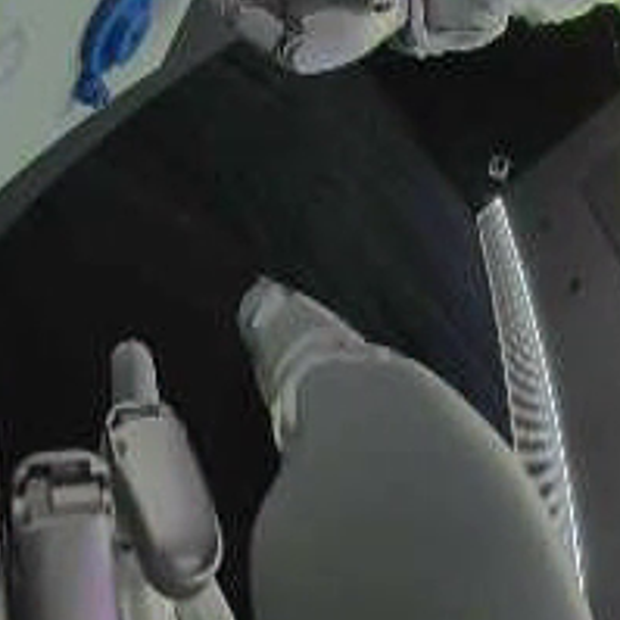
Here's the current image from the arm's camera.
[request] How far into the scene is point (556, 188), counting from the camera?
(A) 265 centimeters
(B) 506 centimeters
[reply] (A)
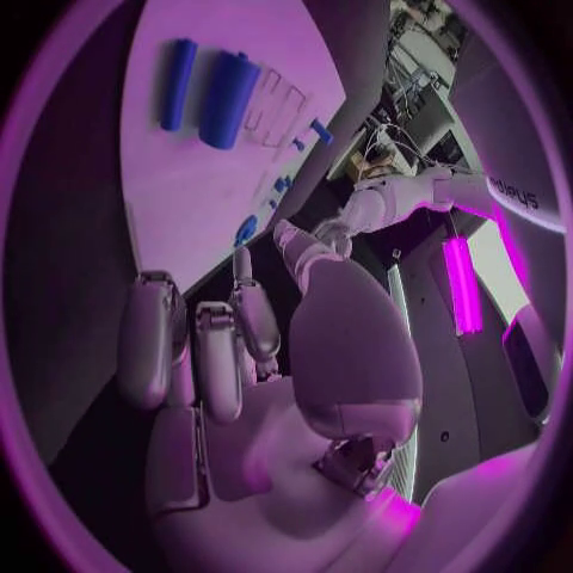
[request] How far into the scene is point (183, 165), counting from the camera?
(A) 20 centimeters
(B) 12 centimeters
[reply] (B)
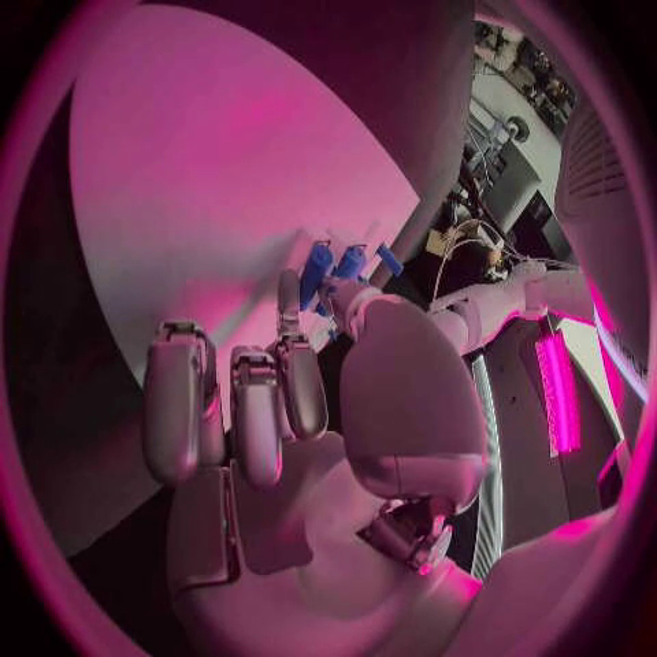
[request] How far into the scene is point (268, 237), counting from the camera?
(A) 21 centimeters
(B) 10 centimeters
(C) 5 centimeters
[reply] (B)
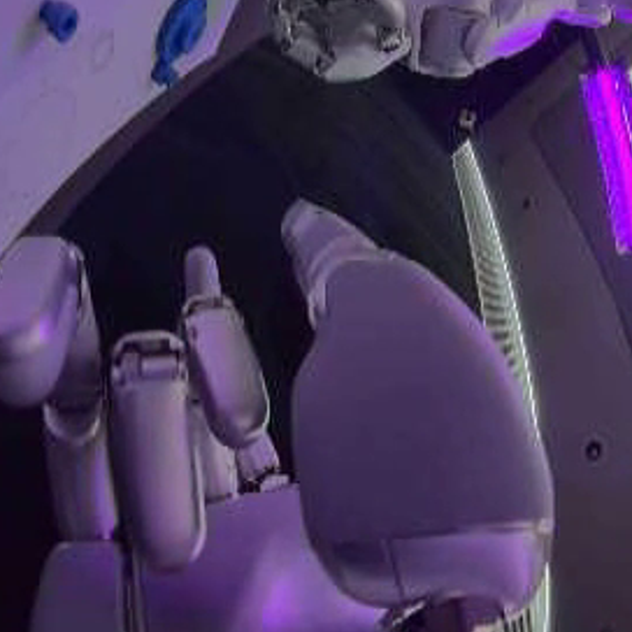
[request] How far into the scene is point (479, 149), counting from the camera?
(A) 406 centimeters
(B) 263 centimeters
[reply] (B)
